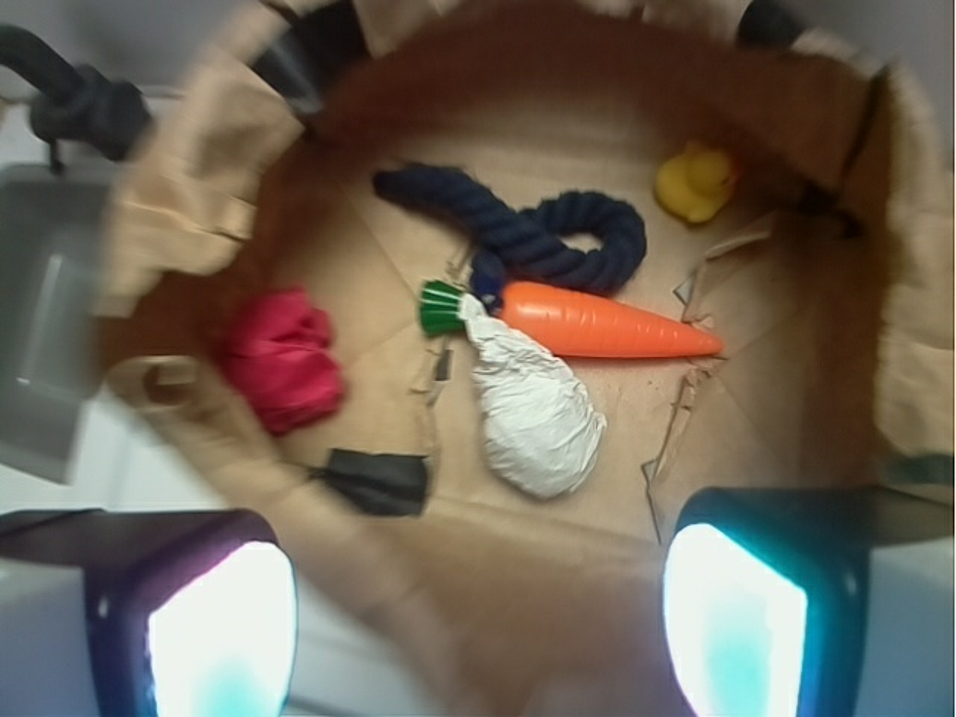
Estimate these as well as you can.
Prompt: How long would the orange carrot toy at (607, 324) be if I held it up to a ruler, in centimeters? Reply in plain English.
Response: Tip to tip, the orange carrot toy at (607, 324) measures about 9.6 centimeters.

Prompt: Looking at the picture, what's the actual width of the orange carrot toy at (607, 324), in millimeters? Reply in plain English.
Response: Side to side, the width of the orange carrot toy at (607, 324) is about 24 millimeters.

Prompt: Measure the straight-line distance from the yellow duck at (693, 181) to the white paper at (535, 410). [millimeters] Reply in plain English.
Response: The vector from the yellow duck at (693, 181) to the white paper at (535, 410) has a length of 130 millimeters.

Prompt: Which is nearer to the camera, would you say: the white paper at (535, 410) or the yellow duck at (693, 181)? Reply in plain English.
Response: The nearer to the camera, of the white paper at (535, 410) and the yellow duck at (693, 181), is the white paper.

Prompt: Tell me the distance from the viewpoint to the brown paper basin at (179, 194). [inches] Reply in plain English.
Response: The brown paper basin at (179, 194) has a depth from the camera of 5.6 inches.

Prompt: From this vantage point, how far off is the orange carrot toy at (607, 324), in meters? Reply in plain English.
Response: The z-distance from the camera to the orange carrot toy at (607, 324) is 0.208 meters.

